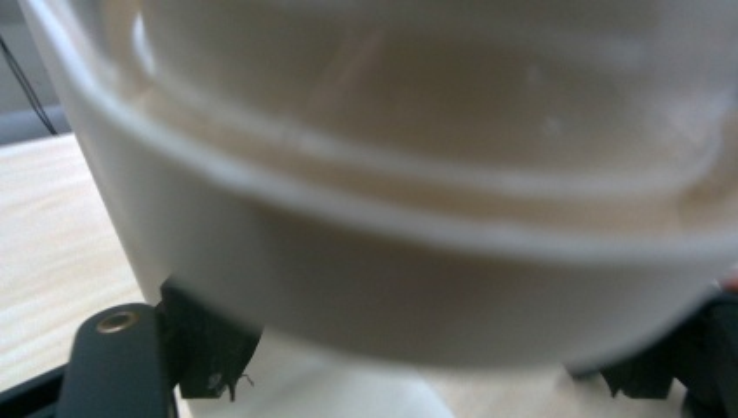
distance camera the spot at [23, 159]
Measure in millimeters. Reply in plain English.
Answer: In this image, the depth of the spot at [23, 159] is roughly 336 mm.
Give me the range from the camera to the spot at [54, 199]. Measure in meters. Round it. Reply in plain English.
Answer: The range from the camera to the spot at [54, 199] is 0.30 m.
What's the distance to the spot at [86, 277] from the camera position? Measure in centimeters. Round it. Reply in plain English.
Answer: Relative to the camera, the spot at [86, 277] sits at a depth of 24 cm.
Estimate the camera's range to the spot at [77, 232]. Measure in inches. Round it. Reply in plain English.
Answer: The spot at [77, 232] sits 11 in from the camera.
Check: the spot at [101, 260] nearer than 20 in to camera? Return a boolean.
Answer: true
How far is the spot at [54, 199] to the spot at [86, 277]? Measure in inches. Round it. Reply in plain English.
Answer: The spot at [86, 277] lies at a distance from the spot at [54, 199] of about 4 in.
